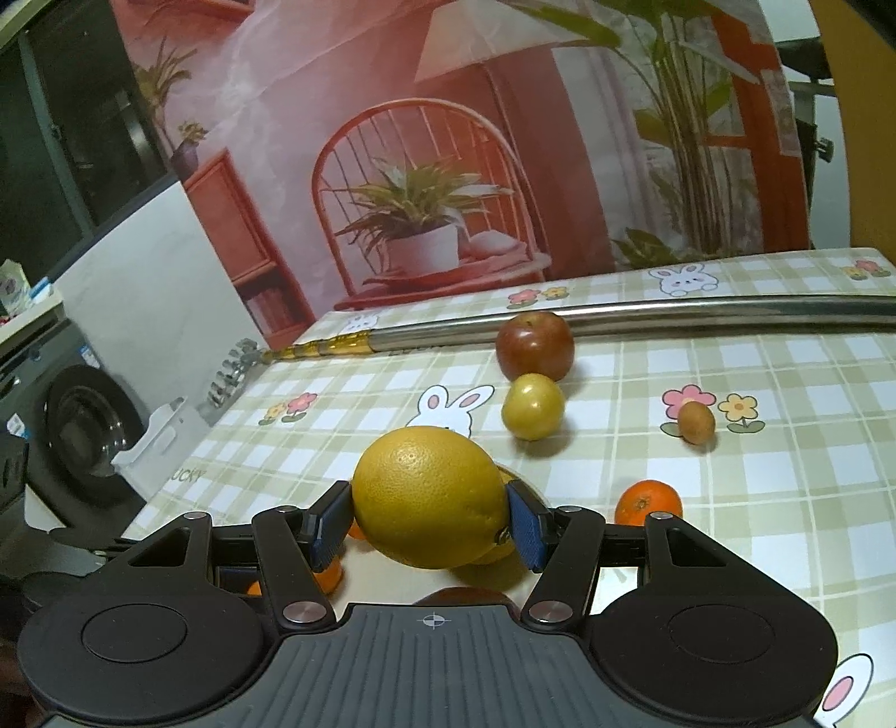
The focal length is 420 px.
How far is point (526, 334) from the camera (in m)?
0.324
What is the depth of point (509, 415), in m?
0.293
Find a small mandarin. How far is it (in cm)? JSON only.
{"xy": [648, 502], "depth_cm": 18.9}
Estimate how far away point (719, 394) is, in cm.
25.7
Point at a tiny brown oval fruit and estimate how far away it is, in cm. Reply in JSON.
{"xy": [696, 421], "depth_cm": 22.7}
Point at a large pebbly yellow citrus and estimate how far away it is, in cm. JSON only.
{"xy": [430, 496], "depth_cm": 12.3}
